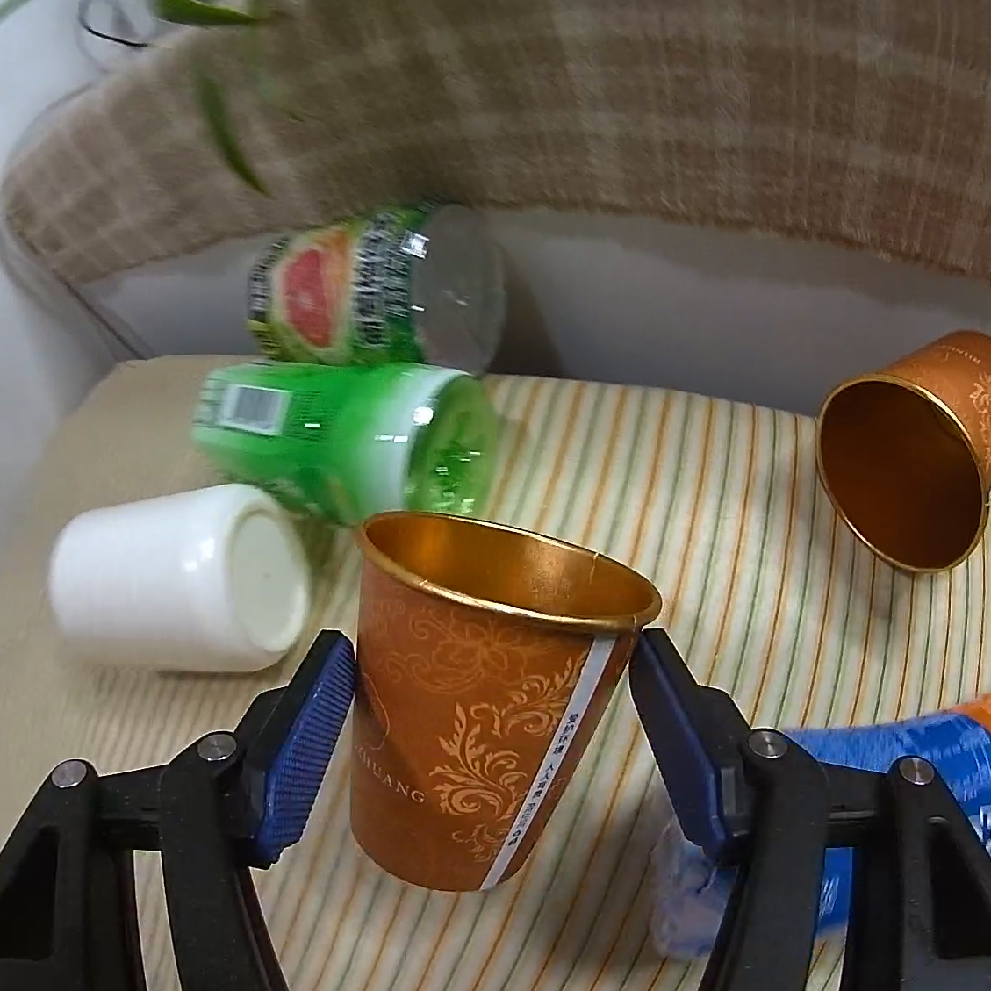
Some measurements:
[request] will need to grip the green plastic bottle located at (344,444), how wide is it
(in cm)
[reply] Around 5.4cm, I'd say.
